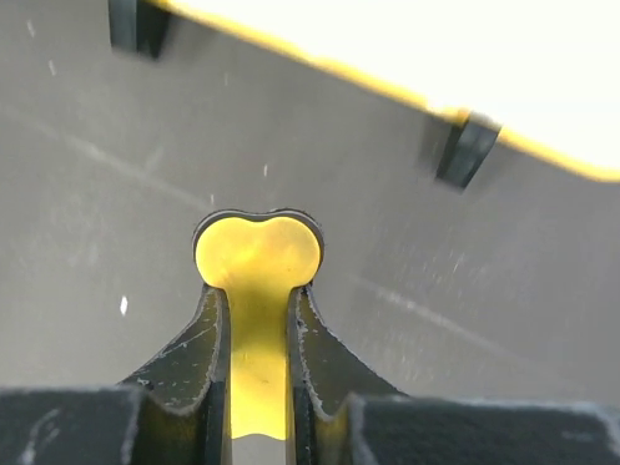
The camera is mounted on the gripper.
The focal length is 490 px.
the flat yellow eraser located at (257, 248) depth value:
5.0 inches
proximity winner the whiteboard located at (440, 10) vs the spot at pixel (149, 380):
the spot at pixel (149, 380)
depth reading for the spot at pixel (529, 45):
6.8 inches
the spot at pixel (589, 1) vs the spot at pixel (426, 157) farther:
the spot at pixel (426, 157)
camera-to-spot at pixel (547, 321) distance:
9.2 inches
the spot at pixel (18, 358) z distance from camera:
9.8 inches
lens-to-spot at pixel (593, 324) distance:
9.1 inches
